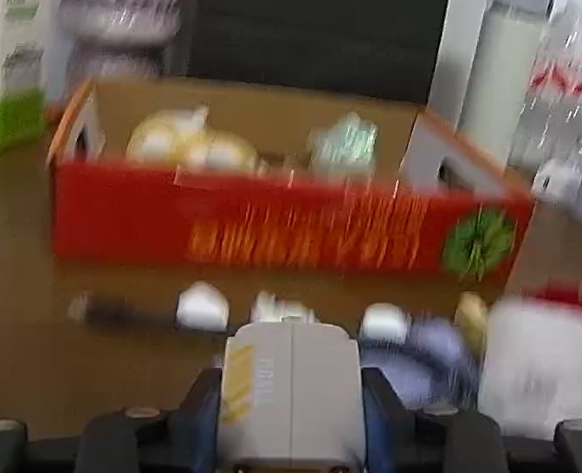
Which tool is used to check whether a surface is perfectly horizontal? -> A spirit level
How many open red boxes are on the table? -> One
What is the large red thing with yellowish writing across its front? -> An open cardboard box
I'd like to know which is nearer the camera: the spot at (401, 294) or the spot at (505, 61). -> spot at (401, 294)
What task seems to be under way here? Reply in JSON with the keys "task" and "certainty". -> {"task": "possibly picking up items from the table and placing them in a container", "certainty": "low"}
Depth-wise, the spot at (366, 175) or the open red cardboard box at (284, 225): which comes first? -> open red cardboard box at (284, 225)
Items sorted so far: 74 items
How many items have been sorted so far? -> 74 items
